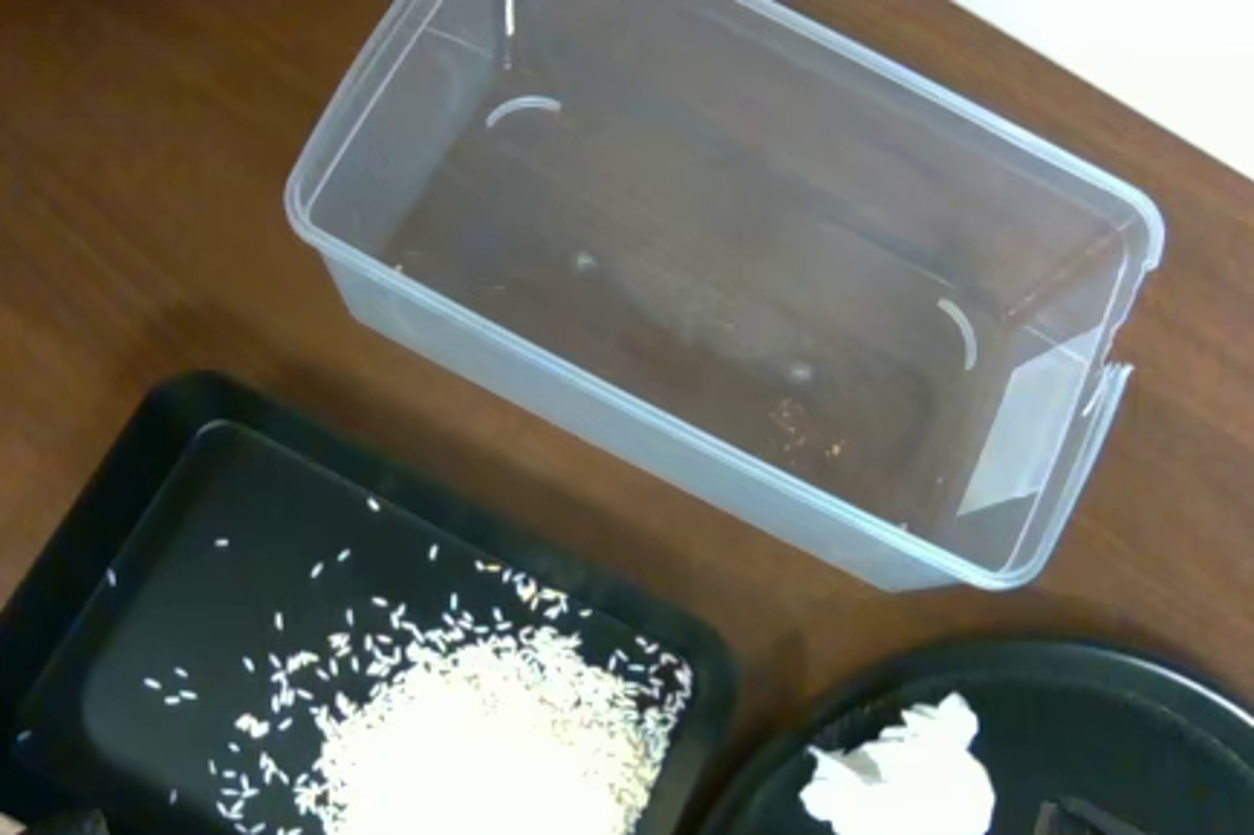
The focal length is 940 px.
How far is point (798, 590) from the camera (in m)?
0.435
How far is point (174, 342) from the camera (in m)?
0.430
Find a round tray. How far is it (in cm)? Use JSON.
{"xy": [1113, 732], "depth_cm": 43.2}
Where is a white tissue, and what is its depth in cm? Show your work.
Position in the image: (902, 795)
Edges: (830, 823), (977, 762)
Size in pixels = √((977 - 830)² + (823 - 762)²) = 159 px
Physical size ≈ 6.4 cm
Distance from the camera = focal length × physical size / size in pixels = 940 × 6.4 / 159 = 37.8 cm
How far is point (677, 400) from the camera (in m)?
0.449
